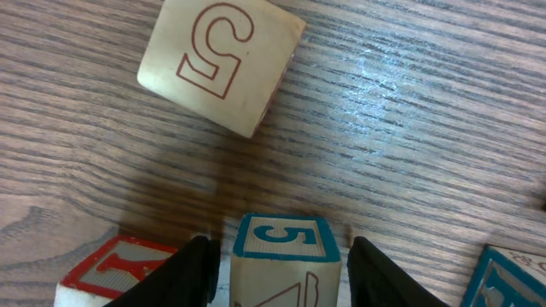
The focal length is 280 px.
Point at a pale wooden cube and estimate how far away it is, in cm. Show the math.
Position in the image: (223, 45)
Edges: (157, 21), (279, 80)
Span in pixels = sqrt((279 - 157)**2 + (80 - 21)**2) = 136 px
Physical span ~ 3.0 cm
Distance = focal length * physical span / span in pixels = 280 * 3.0 / 136 = 6.2 cm
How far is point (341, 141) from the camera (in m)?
0.10
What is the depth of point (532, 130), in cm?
9.3
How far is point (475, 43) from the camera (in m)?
0.09
